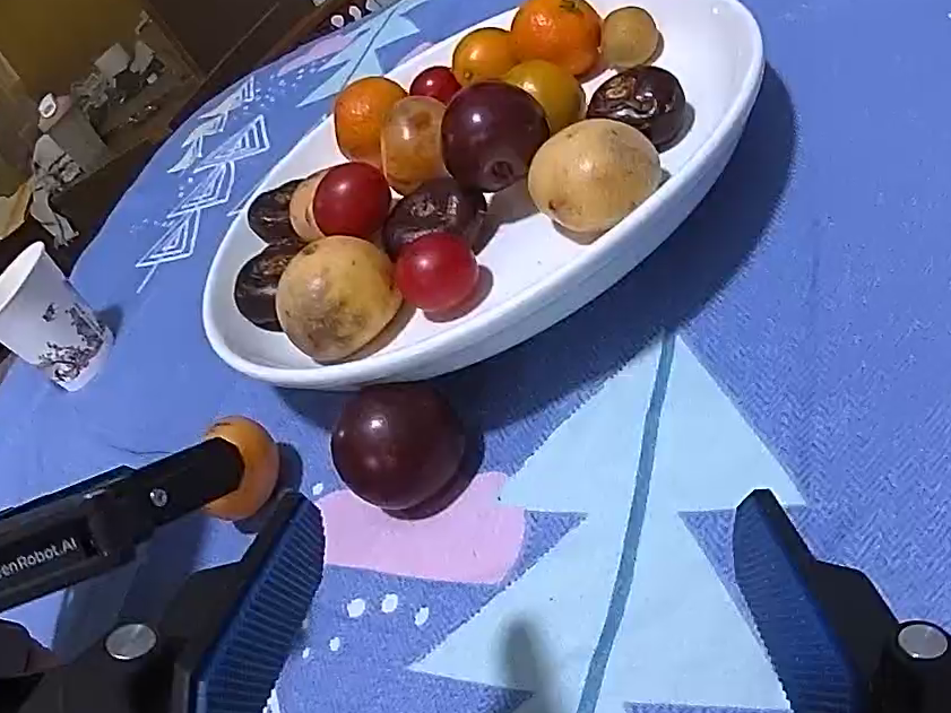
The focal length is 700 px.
**Do you see a paper cup anywhere? Yes or no?**
Yes.

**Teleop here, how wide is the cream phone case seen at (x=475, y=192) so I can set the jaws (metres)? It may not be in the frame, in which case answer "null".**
null

**Would you mind estimating how wide the dark red plum seen at (x=398, y=448) is (metres)? It may not be in the frame, in which case answer "null".**
Around 0.040m.

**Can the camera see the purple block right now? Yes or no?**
No.

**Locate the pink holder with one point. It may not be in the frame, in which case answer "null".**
null

